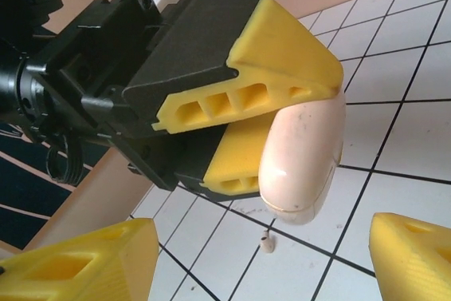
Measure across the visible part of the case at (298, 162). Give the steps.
Physical size ≈ 4.0 cm
Edges: (281, 219), (318, 101)
Size in the image = sqrt((318 - 281)^2 + (219 - 101)^2) = 124 px
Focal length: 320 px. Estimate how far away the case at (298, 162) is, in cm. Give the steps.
Distance from the camera = focal length * physical size / size in the image = 320 * 4.0 / 124 = 10.3 cm
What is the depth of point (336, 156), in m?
0.11
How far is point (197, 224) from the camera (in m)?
0.49
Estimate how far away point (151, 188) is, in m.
0.70
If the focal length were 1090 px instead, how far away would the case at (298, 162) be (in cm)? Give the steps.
Distance from the camera = focal length * physical size / size in the image = 1090 * 4.0 / 124 = 35.2 cm
